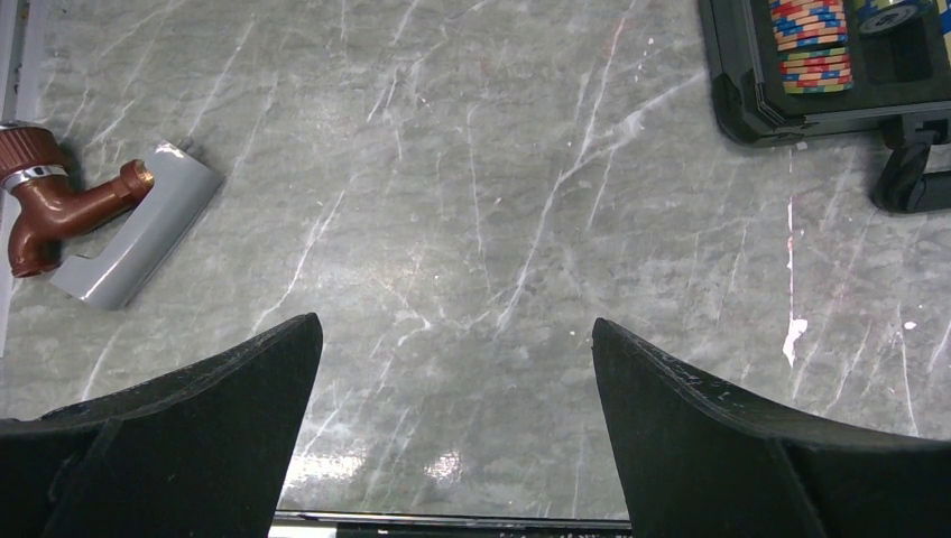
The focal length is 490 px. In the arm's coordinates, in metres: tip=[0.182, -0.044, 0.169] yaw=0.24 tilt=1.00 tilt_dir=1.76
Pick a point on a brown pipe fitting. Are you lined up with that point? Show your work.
Brown pipe fitting: pixel (61, 212)
Spot straight below the gripper: (443, 327)
Error right in the picture: about -0.228 m
Error up in the picture: about 0.065 m
Picture right, in the arm's axes = (cos(yaw), sin(yaw)) = (cos(0.24), sin(0.24)) = (0.971, 0.238)
Picture up, in the arm's axes = (-sin(yaw), cos(yaw)) = (-0.238, 0.971)
Move = error right * picture right + error up * picture up = -0.228 * (0.971, 0.238) + 0.065 * (-0.238, 0.971) = (-0.237, 0.009) m
Goal = tip + move = (0.182, -0.044) + (-0.237, 0.009) = (-0.055, -0.035) m
Distance to move = sqrt((-0.237)^2 + 0.009^2) = 0.237 m
Lined up (within 0.02 m)? 0.237 >= 0.02, so no
